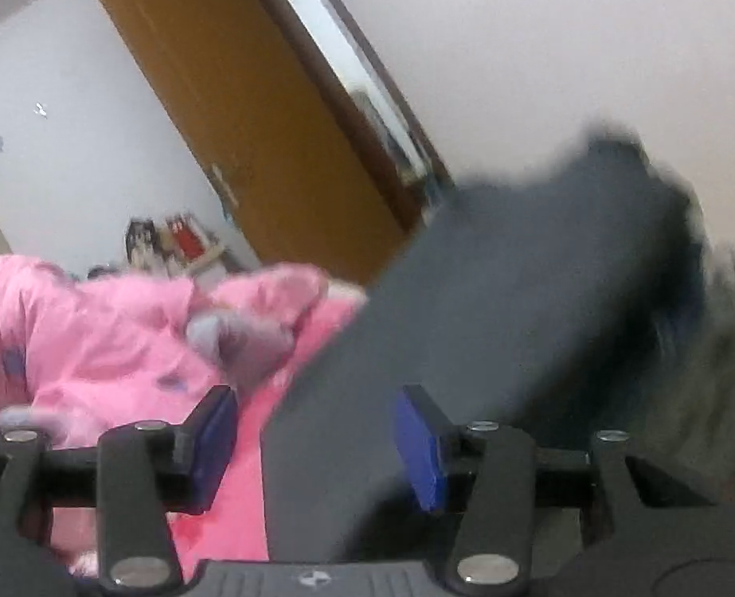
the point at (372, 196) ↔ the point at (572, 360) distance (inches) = 100.1
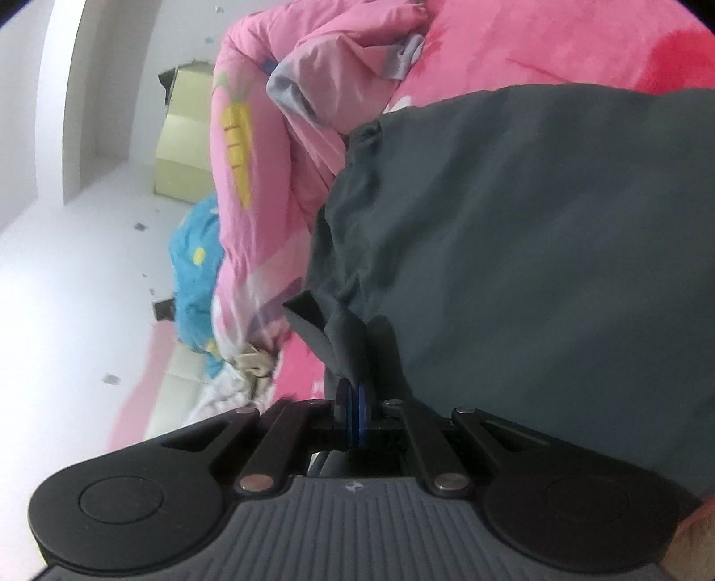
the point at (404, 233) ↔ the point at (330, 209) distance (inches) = 7.3
